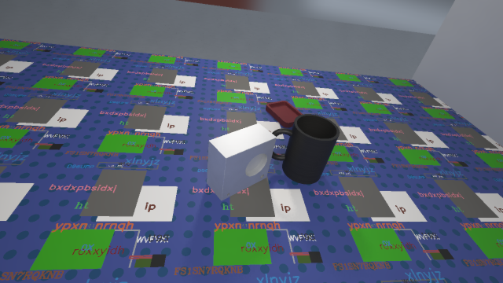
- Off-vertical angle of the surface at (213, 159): 0 deg
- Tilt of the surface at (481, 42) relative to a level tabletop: 90 deg
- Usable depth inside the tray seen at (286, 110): 0.3 in
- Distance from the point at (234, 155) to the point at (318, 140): 5.2 in
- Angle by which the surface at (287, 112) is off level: 1 deg
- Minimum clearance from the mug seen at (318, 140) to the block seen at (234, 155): 0.5 in
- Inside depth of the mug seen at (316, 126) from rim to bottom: 3.6 in
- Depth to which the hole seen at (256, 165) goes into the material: 0.4 in
